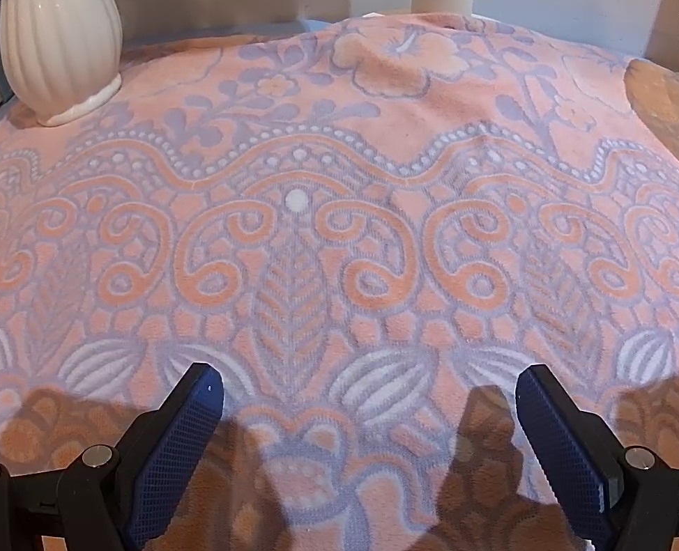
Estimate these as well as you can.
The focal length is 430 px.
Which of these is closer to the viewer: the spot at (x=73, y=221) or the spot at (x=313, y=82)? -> the spot at (x=73, y=221)
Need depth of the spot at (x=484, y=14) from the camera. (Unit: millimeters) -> roughly 338 mm
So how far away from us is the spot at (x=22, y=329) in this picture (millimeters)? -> roughly 135 mm
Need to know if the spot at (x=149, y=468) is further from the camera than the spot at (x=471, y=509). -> nope
